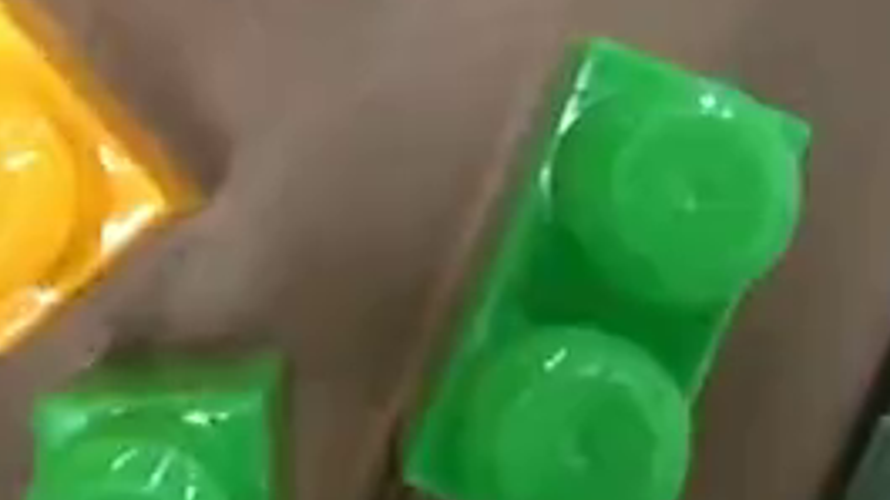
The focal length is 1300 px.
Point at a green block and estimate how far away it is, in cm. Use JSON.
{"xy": [656, 203], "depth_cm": 14.6}
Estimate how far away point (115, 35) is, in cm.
20.5
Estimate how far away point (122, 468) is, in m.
0.153
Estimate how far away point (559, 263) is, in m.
0.159
